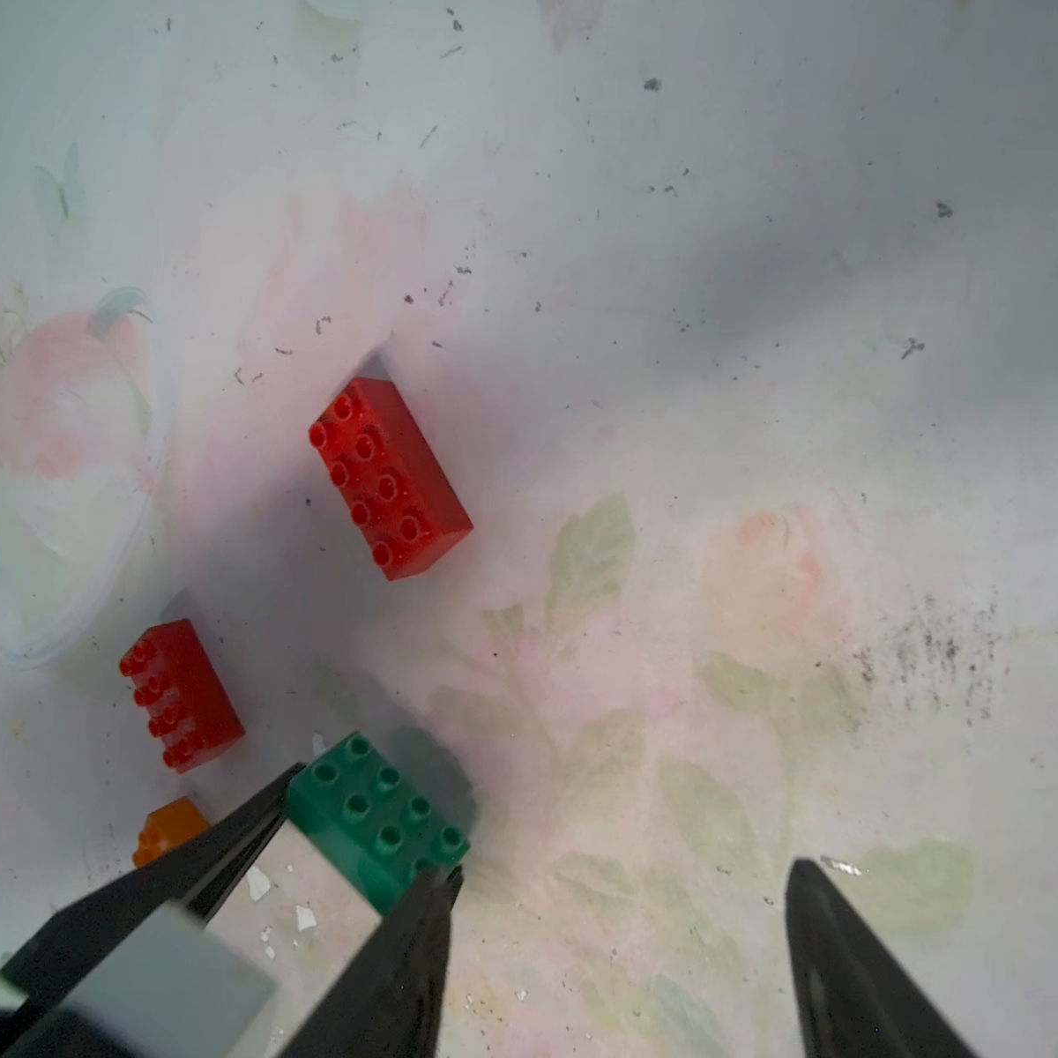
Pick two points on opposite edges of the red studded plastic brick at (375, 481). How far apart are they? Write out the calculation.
True span ≈ 3.7 cm
Edge pixels: (343, 500), (431, 451)
Span in pixels = sqrt((431 - 343)^2 + (500 - 451)^2) = 101 px
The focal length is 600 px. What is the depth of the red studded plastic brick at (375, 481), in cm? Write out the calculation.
Depth = focal length * true span / span in pixels = 600 * 3.7 / 101 = 22.0 cm
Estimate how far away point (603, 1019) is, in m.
0.239
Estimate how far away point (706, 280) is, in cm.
18.2
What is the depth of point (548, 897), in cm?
24.2
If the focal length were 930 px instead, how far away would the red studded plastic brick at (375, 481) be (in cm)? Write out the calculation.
Depth = focal length * true span / span in pixels = 930 * 3.7 / 101 = 34.1 cm
